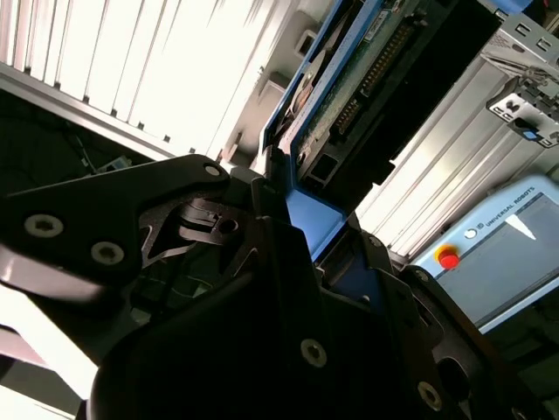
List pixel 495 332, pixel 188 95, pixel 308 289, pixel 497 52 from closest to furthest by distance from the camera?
1. pixel 308 289
2. pixel 497 52
3. pixel 188 95
4. pixel 495 332

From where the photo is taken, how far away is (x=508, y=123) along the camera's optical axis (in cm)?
34.9

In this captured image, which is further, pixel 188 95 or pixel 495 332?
pixel 495 332

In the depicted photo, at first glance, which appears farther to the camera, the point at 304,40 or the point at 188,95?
the point at 188,95

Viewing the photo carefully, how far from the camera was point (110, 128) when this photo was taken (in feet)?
1.626

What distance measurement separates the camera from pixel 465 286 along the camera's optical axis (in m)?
0.586

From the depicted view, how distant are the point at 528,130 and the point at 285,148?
29.7cm

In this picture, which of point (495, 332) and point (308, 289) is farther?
point (495, 332)

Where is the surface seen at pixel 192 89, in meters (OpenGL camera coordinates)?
(-0.116, 0.160, -0.465)

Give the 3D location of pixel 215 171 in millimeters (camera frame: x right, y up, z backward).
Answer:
(-21, 12, -114)

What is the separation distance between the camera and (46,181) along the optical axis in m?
1.483

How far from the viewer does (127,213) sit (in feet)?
0.259

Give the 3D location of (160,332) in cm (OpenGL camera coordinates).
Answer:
(-2.2, -2.3, -6.3)

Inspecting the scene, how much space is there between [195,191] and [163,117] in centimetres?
42.7

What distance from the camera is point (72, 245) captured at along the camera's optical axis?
0.066m

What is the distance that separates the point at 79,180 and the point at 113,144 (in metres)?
1.475

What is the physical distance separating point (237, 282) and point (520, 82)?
0.366m

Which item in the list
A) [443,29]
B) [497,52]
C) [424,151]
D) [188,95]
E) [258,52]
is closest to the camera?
[443,29]

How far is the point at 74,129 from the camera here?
1362 millimetres

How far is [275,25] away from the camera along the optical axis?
0.420 m

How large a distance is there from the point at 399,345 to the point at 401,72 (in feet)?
0.269

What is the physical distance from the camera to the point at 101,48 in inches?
17.37

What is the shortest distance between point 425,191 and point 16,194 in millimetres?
543
